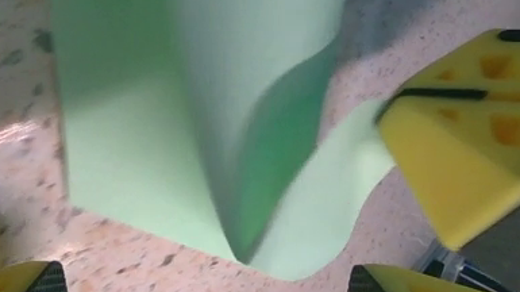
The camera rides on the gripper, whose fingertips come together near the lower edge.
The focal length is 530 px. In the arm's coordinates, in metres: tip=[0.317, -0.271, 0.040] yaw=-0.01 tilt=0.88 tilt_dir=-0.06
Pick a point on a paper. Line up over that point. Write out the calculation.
Paper: pixel (166, 139)
Spot straight below the gripper: (105, 220)
Offset right in the picture ≈ 0.016 m
Offset up in the picture ≈ 0.012 m
Picture right, in the arm's axes = (cos(yaw), sin(yaw)) = (cos(-0.01), sin(-0.01)) = (1.000, -0.010)
Picture up, in the arm's axes = (-sin(yaw), cos(yaw)) = (0.010, 1.000)
Move = offset right × picture right + offset up × picture up = 0.016 × (1.000, -0.010) + 0.012 × (0.010, 1.000) = (0.016, 0.012) m
New position = tip + move = (0.317, -0.271) + (0.016, 0.012) = (0.333, -0.259) m
Distance to move = √(0.016² + 0.012²) = 0.02000 m
Lined up before the move (within 0.02 m)? 0.02000 ≥ 0.02, so no
